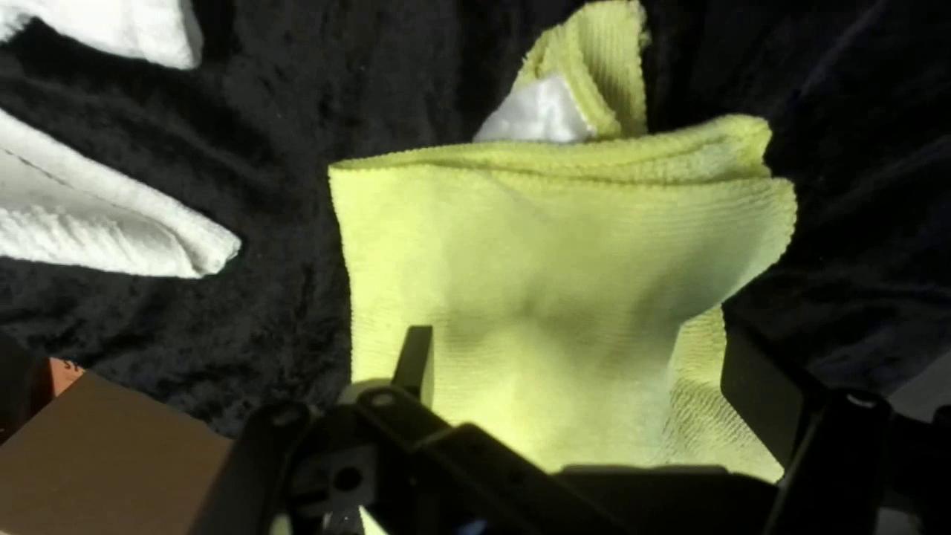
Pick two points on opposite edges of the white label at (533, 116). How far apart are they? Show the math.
Actual size ≈ 1.5 cm
Edge pixels: (533, 141), (534, 82)
Size in pixels = √((534 - 533)² + (141 - 82)²) = 59 px
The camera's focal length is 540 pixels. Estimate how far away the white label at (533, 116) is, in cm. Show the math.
Depth = focal length × actual size / size in pixels = 540 × 1.5 / 59 = 13.7 cm
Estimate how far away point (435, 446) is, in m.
0.092
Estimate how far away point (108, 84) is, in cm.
18.1
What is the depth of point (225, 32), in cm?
16.9
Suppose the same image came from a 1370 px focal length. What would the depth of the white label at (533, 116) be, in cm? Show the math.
Depth = focal length × actual size / size in pixels = 1370 × 1.5 / 59 = 34.8 cm
